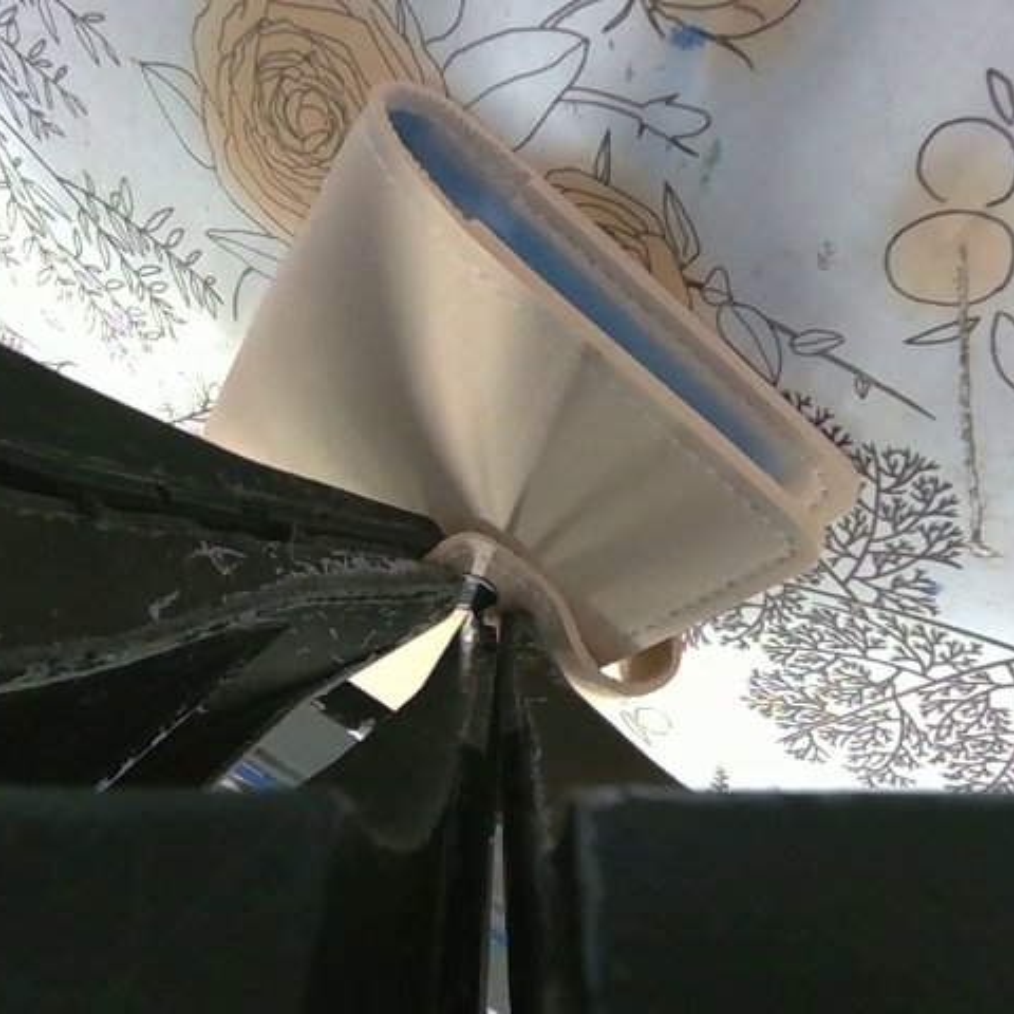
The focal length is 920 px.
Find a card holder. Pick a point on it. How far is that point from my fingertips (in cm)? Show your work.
Where the fingertips would meet: at (500, 630), depth ≈ 14.9 cm
Card holder: at (480, 379), depth ≈ 11.9 cm
Forward = object depth − fingertip depth = 11.9 − 14.9 = -3.0 cm
Right of the fingertips ≈ -0.2 cm
Down from the fingertips ≈ -3.6 cm
Total distance = √(forward² + right² + down²) = √((-3.0)² + (-0.2)² + (-3.6)²) = 4.7 cm
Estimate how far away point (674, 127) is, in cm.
10.0
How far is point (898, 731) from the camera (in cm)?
14.5
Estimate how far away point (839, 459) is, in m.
0.115
